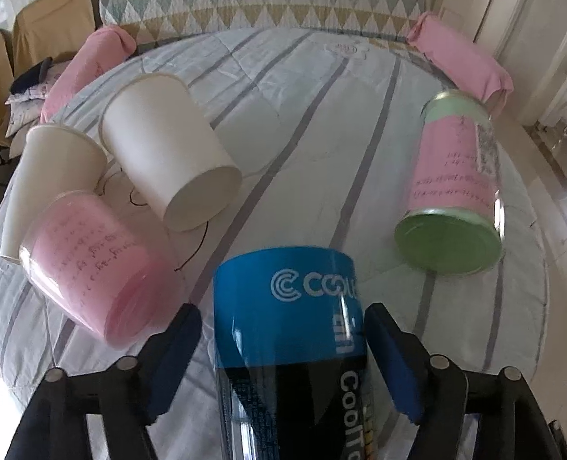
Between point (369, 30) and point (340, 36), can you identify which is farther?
point (369, 30)

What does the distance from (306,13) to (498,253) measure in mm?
1244

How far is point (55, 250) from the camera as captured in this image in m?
0.094

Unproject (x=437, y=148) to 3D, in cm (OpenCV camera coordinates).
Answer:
(9.0, -4.8, 13.8)

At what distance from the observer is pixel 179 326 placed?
90mm

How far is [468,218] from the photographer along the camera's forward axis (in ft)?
0.349

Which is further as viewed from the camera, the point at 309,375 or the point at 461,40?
the point at 461,40

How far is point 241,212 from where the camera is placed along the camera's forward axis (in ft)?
0.555

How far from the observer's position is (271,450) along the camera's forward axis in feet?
0.220

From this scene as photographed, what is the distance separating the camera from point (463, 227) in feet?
0.364

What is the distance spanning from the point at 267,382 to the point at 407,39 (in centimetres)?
156.2

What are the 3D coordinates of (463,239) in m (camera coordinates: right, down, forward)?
(0.091, 0.004, 0.117)

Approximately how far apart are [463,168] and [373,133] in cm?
10.4

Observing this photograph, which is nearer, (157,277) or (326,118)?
(157,277)

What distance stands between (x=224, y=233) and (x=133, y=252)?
0.204 feet

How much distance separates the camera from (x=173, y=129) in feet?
0.423

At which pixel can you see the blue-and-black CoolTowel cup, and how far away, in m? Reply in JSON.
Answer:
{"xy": [292, 369], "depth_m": 0.080}

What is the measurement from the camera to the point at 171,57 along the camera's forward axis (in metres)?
0.265

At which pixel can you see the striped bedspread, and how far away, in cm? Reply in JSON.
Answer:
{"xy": [331, 129], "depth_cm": 20.8}
